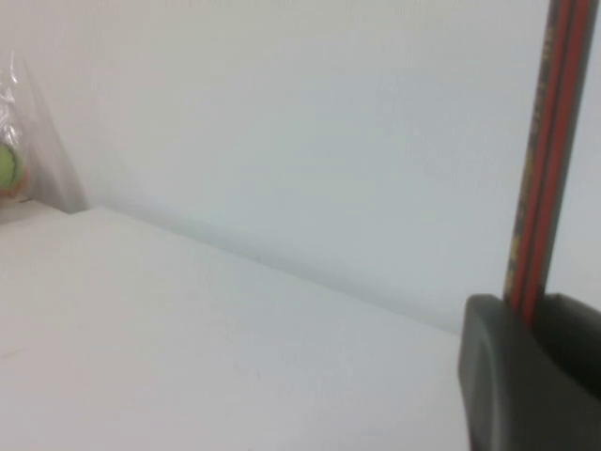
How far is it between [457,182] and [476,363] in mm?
389

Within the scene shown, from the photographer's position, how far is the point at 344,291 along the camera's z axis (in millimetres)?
618

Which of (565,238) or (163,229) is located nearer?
(565,238)

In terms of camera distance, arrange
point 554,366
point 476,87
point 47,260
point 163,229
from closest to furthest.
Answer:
point 554,366 → point 476,87 → point 47,260 → point 163,229

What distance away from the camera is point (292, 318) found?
558 millimetres

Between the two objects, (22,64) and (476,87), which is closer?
(476,87)

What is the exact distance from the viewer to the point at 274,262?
68.0 centimetres

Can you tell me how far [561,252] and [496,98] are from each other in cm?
12.9

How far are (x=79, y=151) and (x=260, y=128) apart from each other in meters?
0.43

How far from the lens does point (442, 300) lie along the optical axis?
0.53m

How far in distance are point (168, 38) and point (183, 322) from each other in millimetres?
342

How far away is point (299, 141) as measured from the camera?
588mm

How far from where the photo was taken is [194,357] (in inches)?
19.47

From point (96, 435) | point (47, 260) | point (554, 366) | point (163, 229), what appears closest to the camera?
point (554, 366)

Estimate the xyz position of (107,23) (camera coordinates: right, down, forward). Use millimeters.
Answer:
(-243, -273, 749)

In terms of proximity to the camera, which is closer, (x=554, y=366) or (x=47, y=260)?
(x=554, y=366)

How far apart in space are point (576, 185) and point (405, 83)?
15.9 centimetres

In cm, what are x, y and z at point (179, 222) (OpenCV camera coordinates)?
(-15.8, -1.4, 79.3)

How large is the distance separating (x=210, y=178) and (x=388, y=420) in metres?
0.40

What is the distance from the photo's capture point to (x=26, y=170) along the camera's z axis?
3.295ft

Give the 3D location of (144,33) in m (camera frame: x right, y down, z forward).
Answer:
(-0.183, -0.245, 0.703)

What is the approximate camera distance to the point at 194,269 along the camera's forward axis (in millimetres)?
688

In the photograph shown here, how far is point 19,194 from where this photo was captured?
39.58 inches
